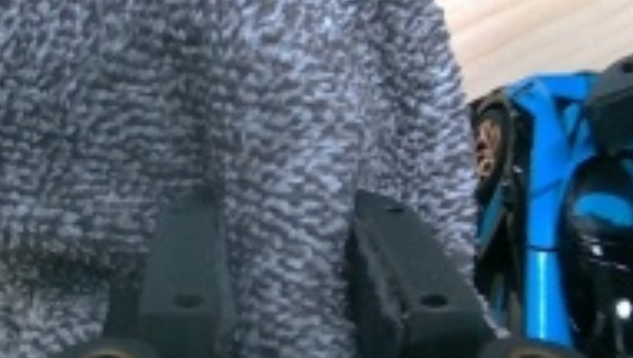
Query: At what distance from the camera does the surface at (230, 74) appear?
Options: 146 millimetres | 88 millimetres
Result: 88 millimetres
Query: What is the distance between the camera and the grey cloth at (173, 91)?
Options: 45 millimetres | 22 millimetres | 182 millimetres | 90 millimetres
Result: 90 millimetres
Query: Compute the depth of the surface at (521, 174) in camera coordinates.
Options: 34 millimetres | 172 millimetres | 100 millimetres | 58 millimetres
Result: 172 millimetres
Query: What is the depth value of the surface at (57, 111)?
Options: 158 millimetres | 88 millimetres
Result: 88 millimetres
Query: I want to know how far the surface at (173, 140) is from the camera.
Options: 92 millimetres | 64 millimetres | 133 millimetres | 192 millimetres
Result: 92 millimetres
